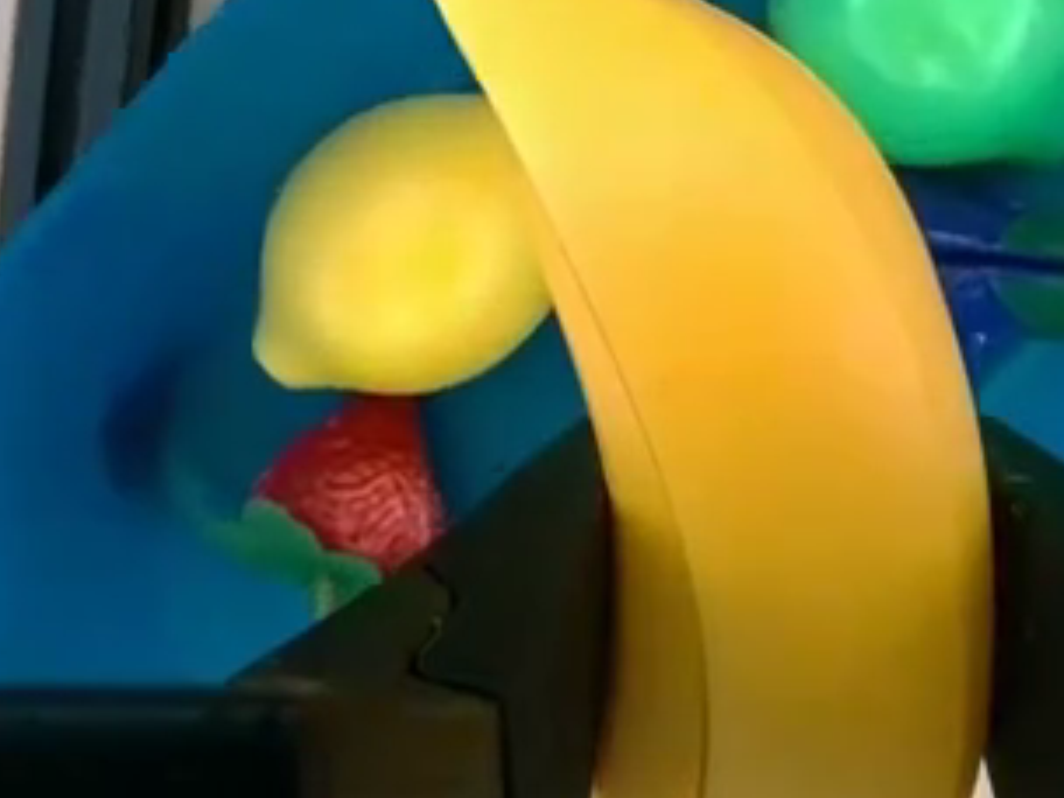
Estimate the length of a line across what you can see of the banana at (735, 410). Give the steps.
Actual span ≈ 2.7 cm
Edges: (596, 434), (962, 373)
Span in pixels = √((962 − 596)² + (434 − 373)²) = 371 px
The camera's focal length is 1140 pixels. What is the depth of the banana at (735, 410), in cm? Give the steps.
Depth = focal length × actual span ÷ span in pixels = 1140 × 2.7 ÷ 371 = 8.3 cm
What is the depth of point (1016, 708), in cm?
8.4
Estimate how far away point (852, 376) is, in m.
0.079
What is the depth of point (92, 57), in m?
0.186
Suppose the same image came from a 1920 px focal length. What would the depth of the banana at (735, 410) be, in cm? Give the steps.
Depth = focal length × actual span ÷ span in pixels = 1920 × 2.7 ÷ 371 = 14.0 cm
